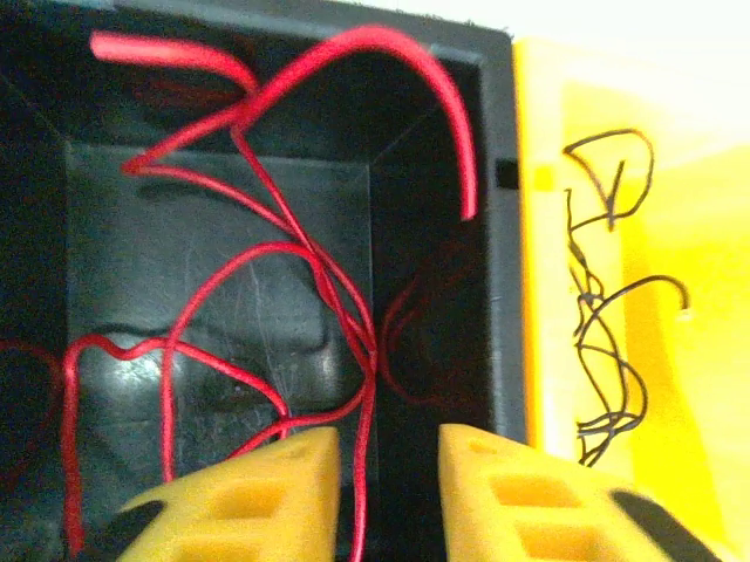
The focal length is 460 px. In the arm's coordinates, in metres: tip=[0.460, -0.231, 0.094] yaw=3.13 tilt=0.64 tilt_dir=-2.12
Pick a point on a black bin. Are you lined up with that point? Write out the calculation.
Black bin: pixel (502, 293)
Where the gripper would land if lowered vertically: (315, 397)
Gap right in the picture ≈ 0.025 m
Gap up in the picture ≈ 0.032 m
Picture right, in the arm's axes = (cos(yaw), sin(yaw)) = (cos(3.13), sin(3.13)) = (-1.000, 0.012)
Picture up, in the arm's axes = (-sin(yaw), cos(yaw)) = (-0.012, -1.000)
Move = gap right × picture right + gap up × picture up = 0.025 × (-1.000, 0.012) + 0.032 × (-0.012, -1.000) = (-0.025, -0.032) m
New position = tip + move = (0.460, -0.231) + (-0.025, -0.032) = (0.435, -0.263) m
Distance to move = √((-0.025)² + (-0.032)²) = 0.041 m
Lined up (within 0.02 m)? 0.041 ≥ 0.02, so no
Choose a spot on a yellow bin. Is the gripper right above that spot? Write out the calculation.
Yellow bin: pixel (691, 176)
Where the gripper would land if lowered vertically: (315, 397)
Gap right in the picture ≈ 0.139 m
Gap up in the picture ≈ 0.081 m
Picture right, in the arm's axes = (cos(yaw), sin(yaw)) = (cos(3.13), sin(3.13)) = (-1.000, 0.012)
Picture up, in the arm's axes = (-sin(yaw), cos(yaw)) = (-0.012, -1.000)
Move = gap right × picture right + gap up × picture up = 0.139 × (-1.000, 0.012) + 0.081 × (-0.012, -1.000) = (-0.140, -0.079) m
New position = tip + move = (0.460, -0.231) + (-0.140, -0.079) = (0.320, -0.310) m
Distance to move = √((-0.140)² + (-0.079)²) = 0.161 m
Lined up (within 0.02 m)? 0.161 ≥ 0.02, so no
